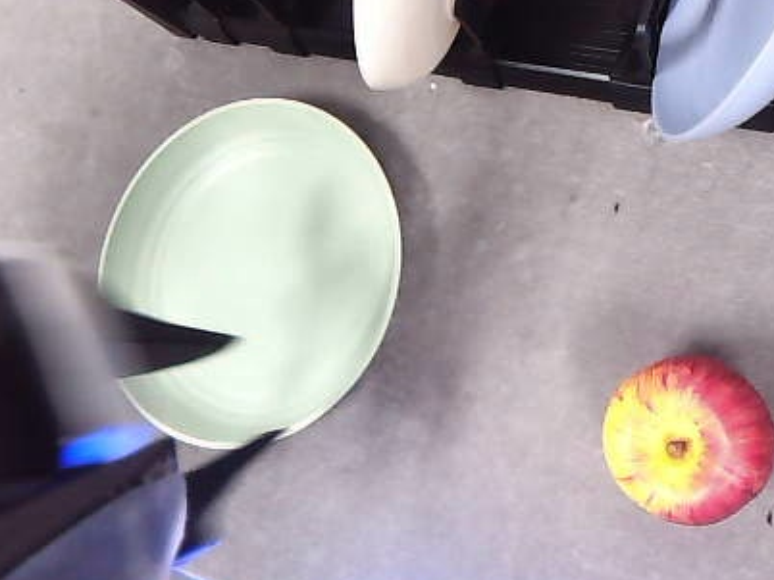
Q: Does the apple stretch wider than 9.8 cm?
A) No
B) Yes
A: A
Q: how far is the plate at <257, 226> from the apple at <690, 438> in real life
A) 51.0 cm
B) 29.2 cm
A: B
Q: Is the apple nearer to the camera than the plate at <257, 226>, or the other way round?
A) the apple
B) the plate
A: A
